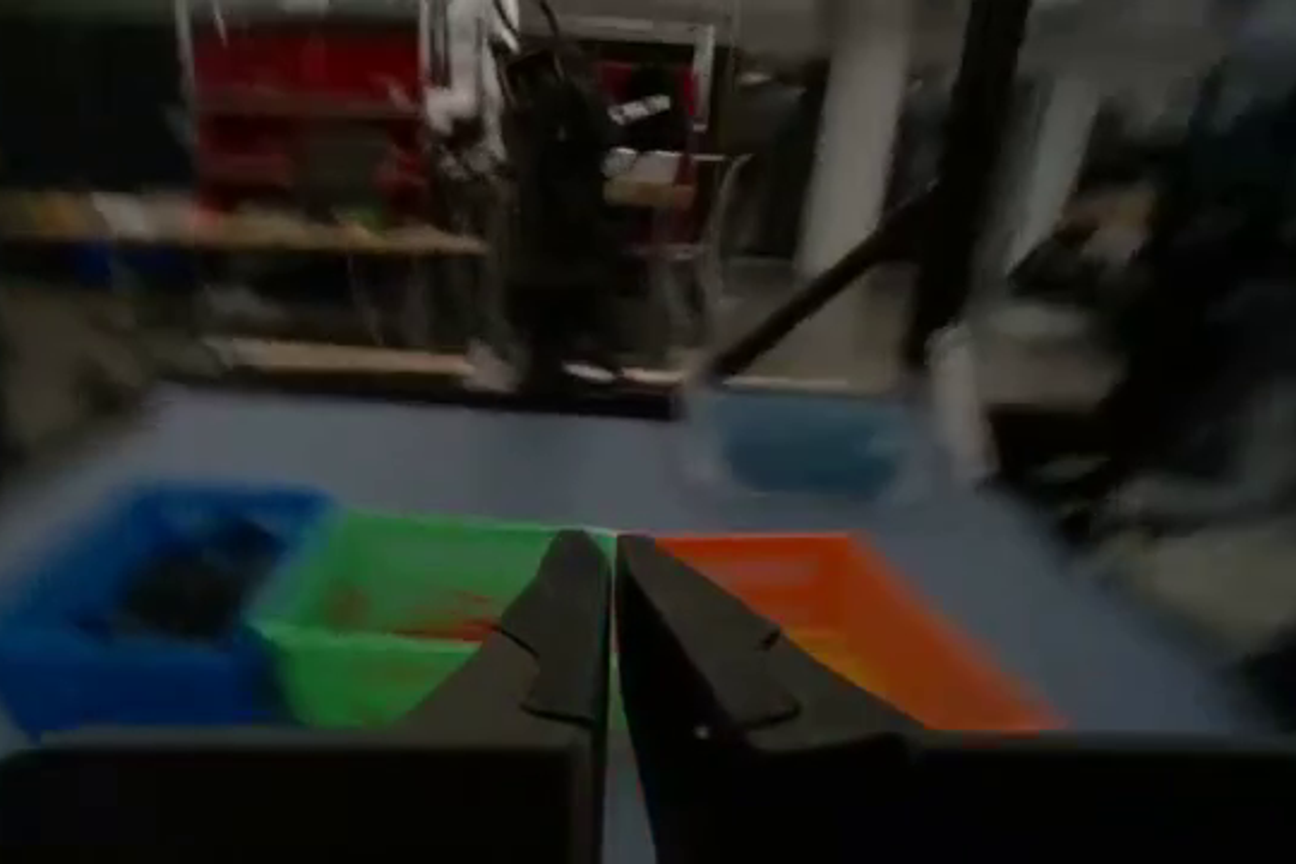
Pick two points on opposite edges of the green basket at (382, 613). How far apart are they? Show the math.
Physical span ≈ 12.4 cm
Opposite edges: (290, 707), (464, 519)
Span in the image = sqrt((464 - 290)^2 + (707 - 519)^2) = 256 px
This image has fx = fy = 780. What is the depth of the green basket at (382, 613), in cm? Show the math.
Distance from the camera = focal length * physical span / span in the image = 780 * 12.4 / 256 = 37.8 cm
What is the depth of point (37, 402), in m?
3.093
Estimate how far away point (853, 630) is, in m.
0.384
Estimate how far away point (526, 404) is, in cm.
76.6
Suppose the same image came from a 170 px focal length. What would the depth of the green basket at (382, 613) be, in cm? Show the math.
Distance from the camera = focal length * physical span / span in the image = 170 * 12.4 / 256 = 8.2 cm
